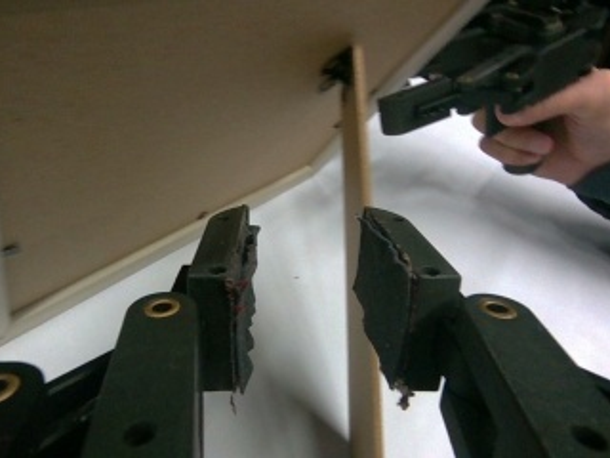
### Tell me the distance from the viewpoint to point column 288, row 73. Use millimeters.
roughly 146 mm

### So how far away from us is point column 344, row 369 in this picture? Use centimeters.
roughly 21.6 cm

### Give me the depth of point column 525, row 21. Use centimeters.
roughly 25.0 cm

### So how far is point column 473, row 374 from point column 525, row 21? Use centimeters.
roughly 25.4 cm

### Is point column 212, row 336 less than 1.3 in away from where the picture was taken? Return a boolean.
false

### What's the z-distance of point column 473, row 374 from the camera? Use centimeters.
roughly 6.6 cm

